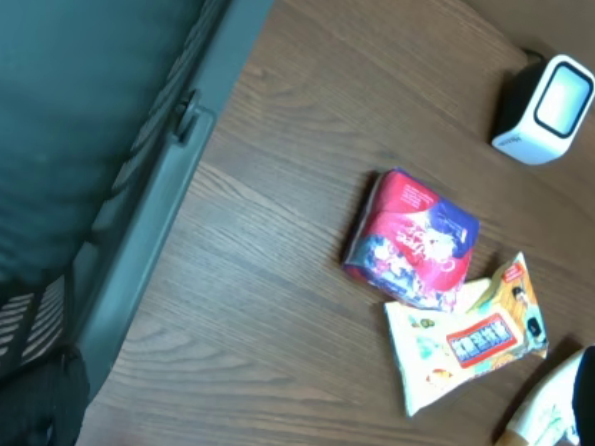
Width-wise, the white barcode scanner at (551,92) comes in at 10.4 centimeters.
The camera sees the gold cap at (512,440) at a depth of 57.2 centimeters.
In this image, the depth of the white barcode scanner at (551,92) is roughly 57.5 centimeters.
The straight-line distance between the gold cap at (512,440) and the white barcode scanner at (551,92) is 43.6 centimeters.
